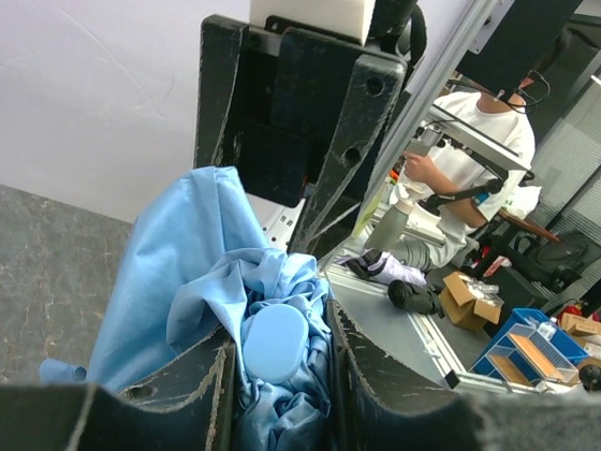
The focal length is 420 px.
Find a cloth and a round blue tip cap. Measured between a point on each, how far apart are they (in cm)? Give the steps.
Cloth: pixel (208, 270), depth ≈ 14.0 cm
Round blue tip cap: pixel (276, 340), depth ≈ 10.5 cm
Offset across the image ≈ 2.9 cm
Depth offset = 14.0 - 10.5 = 3.5 cm
Total distance = sqrt(offset across the image^2 + depth offset^2) = sqrt(2.9^2 + 3.5^2) = 4.5 cm
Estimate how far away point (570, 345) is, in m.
2.339
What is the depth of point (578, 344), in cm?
248.3
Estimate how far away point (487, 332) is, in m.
3.025
